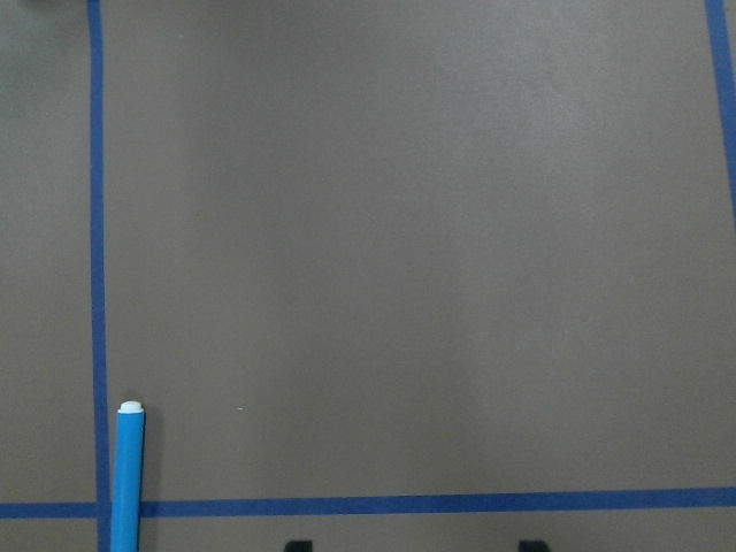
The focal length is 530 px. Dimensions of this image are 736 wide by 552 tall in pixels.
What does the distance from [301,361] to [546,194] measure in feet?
0.586

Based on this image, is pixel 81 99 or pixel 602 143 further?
pixel 81 99

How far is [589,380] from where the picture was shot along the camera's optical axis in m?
0.298

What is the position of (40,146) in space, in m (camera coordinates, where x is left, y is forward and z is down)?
(0.235, 0.379, -0.091)

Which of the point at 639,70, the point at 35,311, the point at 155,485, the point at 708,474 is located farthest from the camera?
the point at 35,311

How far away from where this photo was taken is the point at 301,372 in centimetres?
32.8

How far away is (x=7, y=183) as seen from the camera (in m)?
0.381

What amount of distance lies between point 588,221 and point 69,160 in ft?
1.142

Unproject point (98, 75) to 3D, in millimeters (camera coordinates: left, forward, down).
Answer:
(192, 377, -142)

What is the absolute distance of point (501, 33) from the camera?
32.8 centimetres

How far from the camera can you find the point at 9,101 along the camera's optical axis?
38.8cm

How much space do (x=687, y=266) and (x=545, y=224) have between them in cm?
7.9

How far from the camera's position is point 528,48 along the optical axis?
32.4 centimetres

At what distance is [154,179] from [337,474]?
227 mm

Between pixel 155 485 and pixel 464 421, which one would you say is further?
pixel 155 485

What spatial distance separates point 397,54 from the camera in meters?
0.338

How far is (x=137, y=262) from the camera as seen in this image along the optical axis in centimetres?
35.6

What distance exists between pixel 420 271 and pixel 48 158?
277 millimetres

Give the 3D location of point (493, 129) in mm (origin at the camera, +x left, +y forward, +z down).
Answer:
(-76, 323, -88)

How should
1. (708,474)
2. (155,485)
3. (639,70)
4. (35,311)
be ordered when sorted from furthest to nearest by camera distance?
1. (35,311)
2. (155,485)
3. (639,70)
4. (708,474)

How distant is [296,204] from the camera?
341 millimetres

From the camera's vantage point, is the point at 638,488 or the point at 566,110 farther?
the point at 566,110

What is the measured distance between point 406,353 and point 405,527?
100 millimetres
